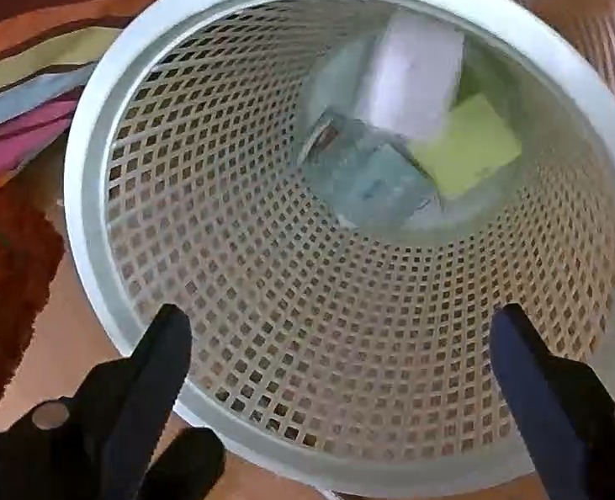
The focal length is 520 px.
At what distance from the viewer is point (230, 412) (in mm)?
273

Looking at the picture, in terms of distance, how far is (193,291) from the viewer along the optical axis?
29.3 centimetres

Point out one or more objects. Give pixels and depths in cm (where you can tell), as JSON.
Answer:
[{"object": "whitish box", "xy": [408, 81]}, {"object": "yellow sticky note", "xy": [472, 145], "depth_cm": 29.1}, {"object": "teal mosquito-liquid box", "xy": [375, 174]}]

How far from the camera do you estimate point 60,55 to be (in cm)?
18.2

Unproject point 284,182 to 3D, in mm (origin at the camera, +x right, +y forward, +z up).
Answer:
(-17, 381, 50)

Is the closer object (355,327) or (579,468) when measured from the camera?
(579,468)

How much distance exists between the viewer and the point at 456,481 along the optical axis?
227 millimetres

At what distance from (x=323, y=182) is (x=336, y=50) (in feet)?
0.336

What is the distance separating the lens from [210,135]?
285 millimetres

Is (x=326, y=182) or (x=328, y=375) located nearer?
(x=328, y=375)

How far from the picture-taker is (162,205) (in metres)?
0.270

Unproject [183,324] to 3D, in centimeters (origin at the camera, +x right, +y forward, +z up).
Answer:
(-2.8, 11.5, -1.7)

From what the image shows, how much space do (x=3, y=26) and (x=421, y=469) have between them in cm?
25.7

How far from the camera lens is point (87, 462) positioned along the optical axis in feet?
0.246

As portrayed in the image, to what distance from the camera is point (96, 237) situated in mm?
232

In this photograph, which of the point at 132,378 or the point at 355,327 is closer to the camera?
the point at 132,378

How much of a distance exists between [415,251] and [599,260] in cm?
20.6

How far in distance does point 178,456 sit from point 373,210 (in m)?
0.295
